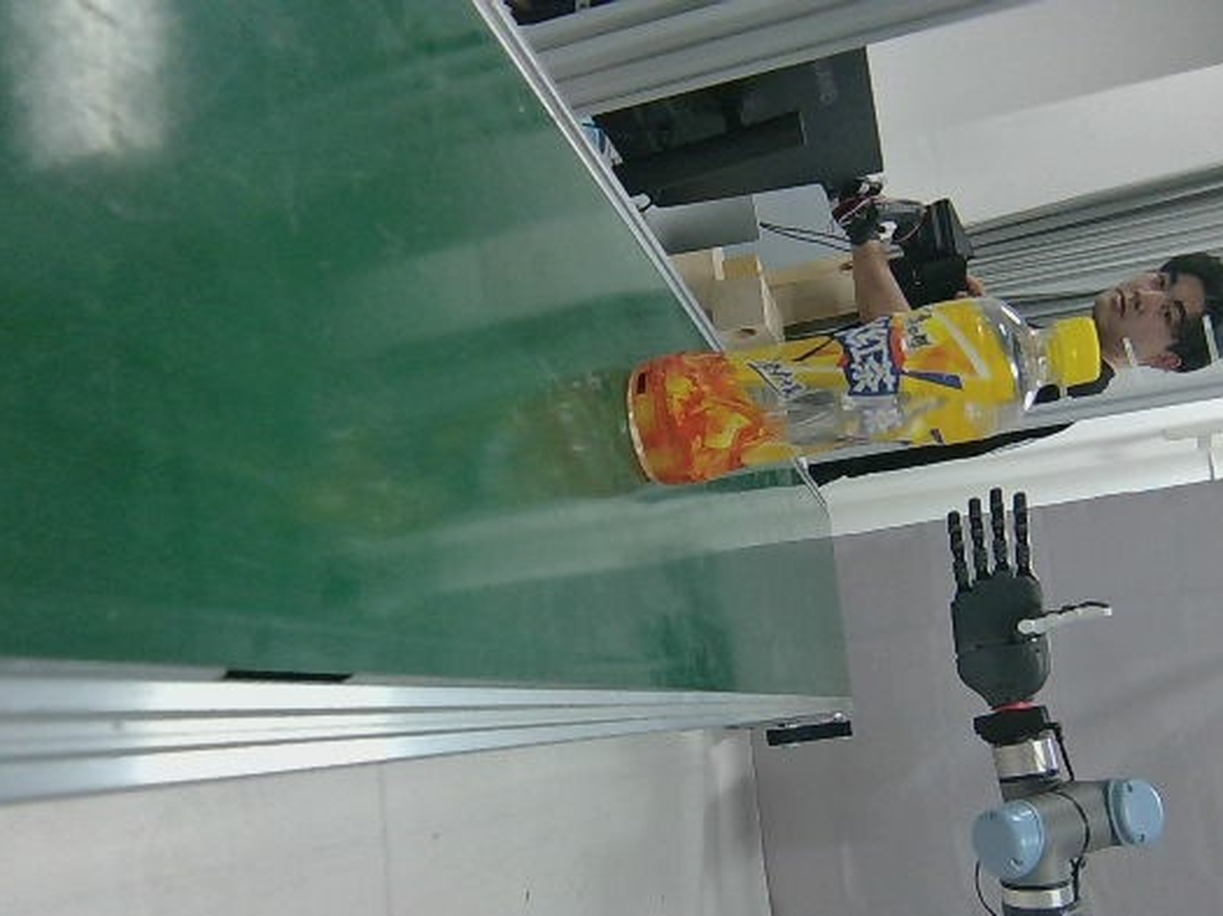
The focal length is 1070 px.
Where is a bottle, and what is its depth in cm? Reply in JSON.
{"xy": [951, 371], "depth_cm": 53.2}
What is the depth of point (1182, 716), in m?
1.603
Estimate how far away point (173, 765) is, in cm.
18.9
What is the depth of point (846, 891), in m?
1.694
